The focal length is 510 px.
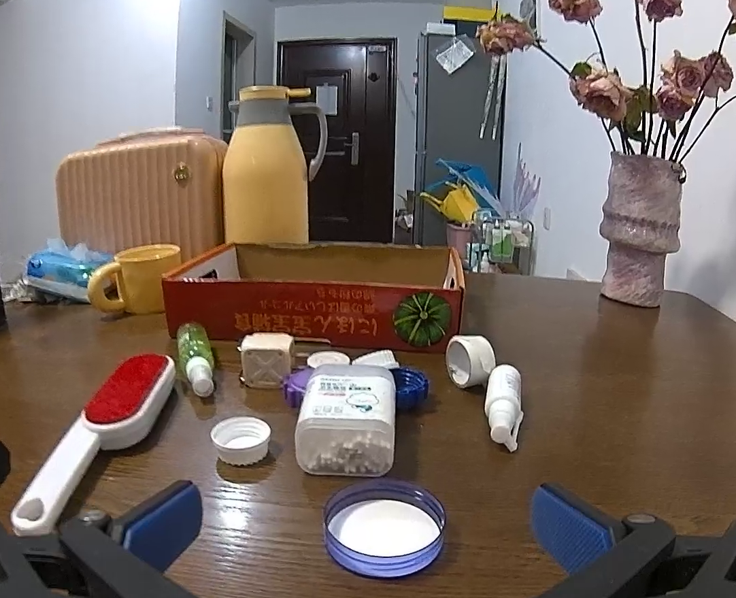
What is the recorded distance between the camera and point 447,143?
10.245 feet

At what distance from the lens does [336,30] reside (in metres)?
4.381

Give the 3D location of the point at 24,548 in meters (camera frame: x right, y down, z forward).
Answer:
(-0.066, 0.045, 0.071)

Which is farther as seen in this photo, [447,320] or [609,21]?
[609,21]

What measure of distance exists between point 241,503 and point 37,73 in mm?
3596

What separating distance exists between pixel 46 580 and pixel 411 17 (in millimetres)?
5049

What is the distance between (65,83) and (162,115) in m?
0.810

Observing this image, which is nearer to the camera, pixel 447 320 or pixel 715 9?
pixel 447 320

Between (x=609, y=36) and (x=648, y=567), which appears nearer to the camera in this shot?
(x=648, y=567)

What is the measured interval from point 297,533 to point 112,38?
3308mm

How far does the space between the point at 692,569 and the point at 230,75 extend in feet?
13.902

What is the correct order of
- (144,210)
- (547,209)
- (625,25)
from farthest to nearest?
(547,209), (625,25), (144,210)

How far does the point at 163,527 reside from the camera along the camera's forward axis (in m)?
0.107

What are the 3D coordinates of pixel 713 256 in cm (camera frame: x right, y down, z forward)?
(77.6, -12.3, 95.2)

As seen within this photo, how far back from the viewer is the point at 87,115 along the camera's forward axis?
2.705 metres

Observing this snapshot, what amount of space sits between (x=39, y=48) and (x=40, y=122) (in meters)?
0.546

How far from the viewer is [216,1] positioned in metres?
2.991

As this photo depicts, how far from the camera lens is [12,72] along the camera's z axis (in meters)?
2.625

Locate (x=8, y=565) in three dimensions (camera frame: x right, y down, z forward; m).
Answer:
(-0.061, 0.042, 0.060)

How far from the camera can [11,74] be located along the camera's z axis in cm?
262.6

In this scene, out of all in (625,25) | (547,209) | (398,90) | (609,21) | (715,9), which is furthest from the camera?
(398,90)

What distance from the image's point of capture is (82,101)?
2.678 metres

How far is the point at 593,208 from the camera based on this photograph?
1.725 meters
